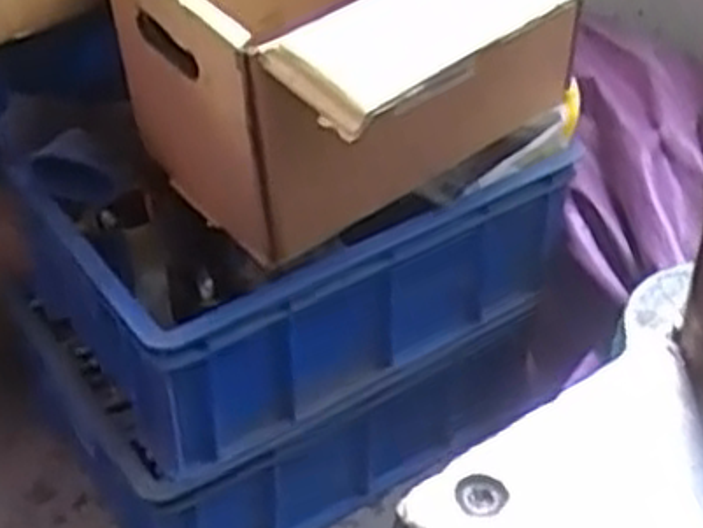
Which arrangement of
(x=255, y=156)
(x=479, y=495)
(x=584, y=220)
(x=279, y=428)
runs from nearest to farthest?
(x=479, y=495)
(x=255, y=156)
(x=279, y=428)
(x=584, y=220)

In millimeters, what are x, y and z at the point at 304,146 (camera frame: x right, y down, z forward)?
(-32, -79, 767)

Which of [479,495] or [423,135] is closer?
[479,495]

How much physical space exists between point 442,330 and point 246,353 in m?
0.18

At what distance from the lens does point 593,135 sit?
3.342ft

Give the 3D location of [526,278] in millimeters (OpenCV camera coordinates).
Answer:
(145, 11, 952)

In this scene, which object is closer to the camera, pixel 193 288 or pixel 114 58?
pixel 114 58

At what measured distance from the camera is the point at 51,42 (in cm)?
87.9

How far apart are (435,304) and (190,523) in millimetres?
247

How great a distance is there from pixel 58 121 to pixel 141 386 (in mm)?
242

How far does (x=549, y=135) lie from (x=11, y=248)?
1.634 feet

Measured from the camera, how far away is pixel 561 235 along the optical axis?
960 mm

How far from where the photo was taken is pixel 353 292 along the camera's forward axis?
84.4 cm

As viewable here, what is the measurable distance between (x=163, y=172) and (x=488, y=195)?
0.25 meters

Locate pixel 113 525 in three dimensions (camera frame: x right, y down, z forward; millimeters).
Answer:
(-198, 216, 982)

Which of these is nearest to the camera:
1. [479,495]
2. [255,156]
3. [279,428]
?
[479,495]

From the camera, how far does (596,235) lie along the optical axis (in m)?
1.00

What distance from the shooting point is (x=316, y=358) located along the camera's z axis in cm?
86.2

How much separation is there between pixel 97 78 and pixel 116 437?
280 mm

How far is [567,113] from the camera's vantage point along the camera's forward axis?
3.057ft

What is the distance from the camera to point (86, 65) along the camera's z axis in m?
0.90

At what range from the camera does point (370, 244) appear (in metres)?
0.83
